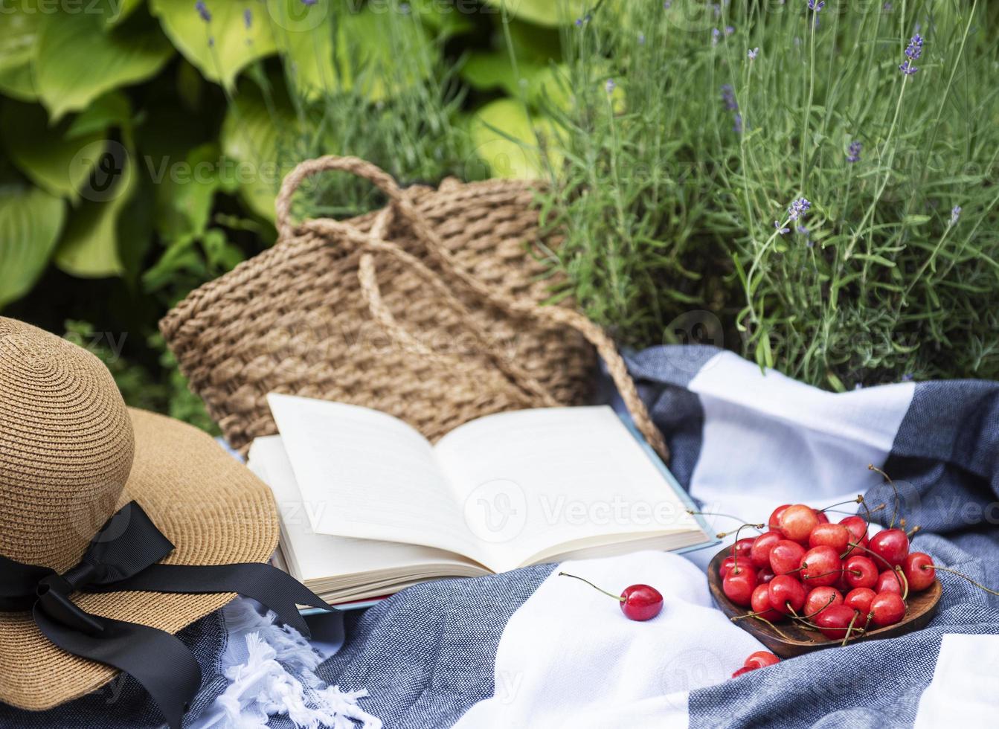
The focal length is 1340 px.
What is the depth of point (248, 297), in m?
1.027
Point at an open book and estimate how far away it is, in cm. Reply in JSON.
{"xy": [457, 493], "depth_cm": 99.4}
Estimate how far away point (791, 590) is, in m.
0.828
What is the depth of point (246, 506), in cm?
89.9
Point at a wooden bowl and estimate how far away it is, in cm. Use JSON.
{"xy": [815, 638], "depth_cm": 82.9}
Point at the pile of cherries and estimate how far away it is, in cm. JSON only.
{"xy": [825, 572], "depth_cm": 82.6}
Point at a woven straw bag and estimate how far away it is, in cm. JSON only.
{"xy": [396, 312], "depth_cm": 109.5}
